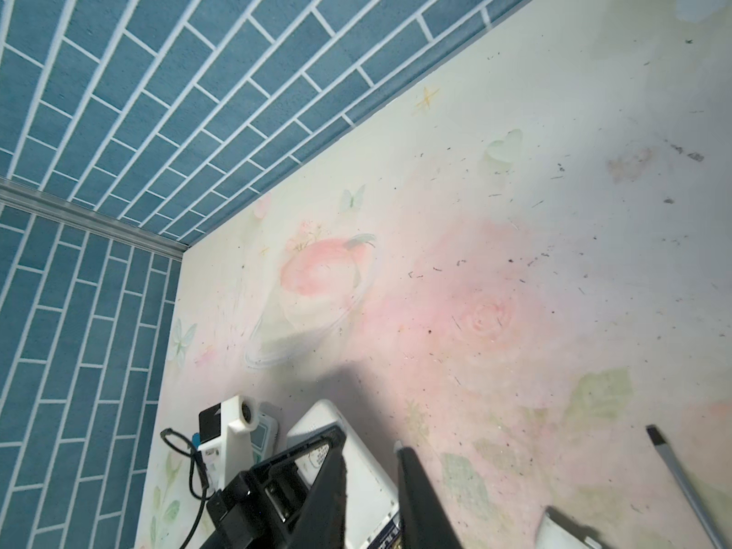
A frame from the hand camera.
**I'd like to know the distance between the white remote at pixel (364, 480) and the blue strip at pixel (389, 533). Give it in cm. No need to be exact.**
Roughly 4 cm.

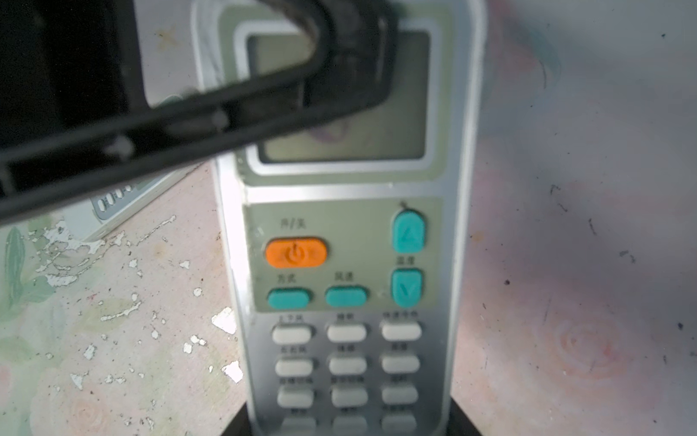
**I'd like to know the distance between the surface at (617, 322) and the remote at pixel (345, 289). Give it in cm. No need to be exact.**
Roughly 20 cm.

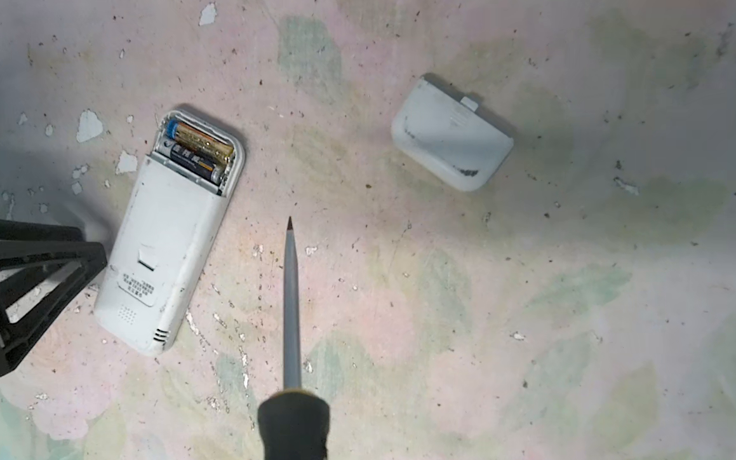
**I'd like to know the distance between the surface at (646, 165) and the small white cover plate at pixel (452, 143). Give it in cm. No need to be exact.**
Roughly 8 cm.

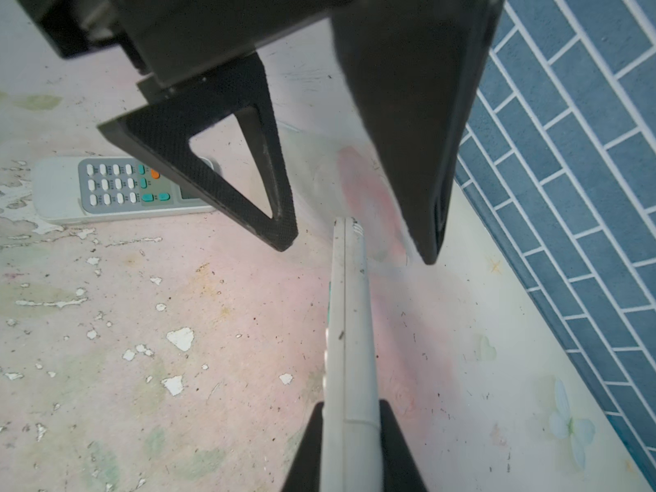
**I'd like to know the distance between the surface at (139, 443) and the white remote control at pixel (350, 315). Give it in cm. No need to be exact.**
Roughly 23 cm.

